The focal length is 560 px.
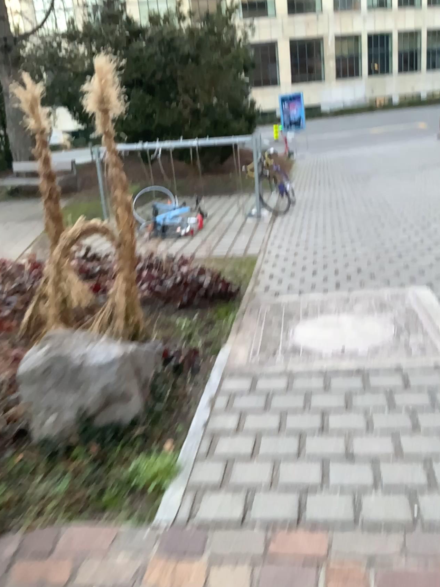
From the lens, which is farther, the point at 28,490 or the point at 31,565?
the point at 28,490

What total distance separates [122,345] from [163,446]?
1.67ft

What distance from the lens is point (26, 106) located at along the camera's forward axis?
3.75 meters

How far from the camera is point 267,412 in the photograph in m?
2.71

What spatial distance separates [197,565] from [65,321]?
238cm

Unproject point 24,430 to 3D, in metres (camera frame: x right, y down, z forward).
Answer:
(-0.95, 0.66, 2.71)

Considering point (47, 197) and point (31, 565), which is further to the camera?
point (47, 197)

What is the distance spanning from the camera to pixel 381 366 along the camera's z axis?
3080mm

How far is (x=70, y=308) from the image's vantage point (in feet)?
13.0

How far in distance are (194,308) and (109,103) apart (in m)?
1.62

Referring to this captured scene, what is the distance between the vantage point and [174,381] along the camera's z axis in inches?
118

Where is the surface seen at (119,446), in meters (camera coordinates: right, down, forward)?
(-0.45, 0.69, 2.52)

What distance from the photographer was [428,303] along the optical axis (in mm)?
3945

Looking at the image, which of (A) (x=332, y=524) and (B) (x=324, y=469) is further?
(B) (x=324, y=469)

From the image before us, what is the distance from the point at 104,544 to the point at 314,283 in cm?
314

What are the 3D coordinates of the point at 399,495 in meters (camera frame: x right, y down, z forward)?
(0.65, 0.73, 2.01)

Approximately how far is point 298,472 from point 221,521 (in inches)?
14.2

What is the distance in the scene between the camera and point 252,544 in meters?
1.90

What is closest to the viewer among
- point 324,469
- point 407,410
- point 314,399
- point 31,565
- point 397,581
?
point 397,581

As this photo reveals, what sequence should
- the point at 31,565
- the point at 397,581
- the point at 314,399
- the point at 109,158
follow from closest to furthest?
the point at 397,581 < the point at 31,565 < the point at 314,399 < the point at 109,158

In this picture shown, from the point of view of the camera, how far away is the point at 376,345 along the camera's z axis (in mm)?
3346

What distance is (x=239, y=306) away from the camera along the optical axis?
170 inches

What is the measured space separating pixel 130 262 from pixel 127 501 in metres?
1.66
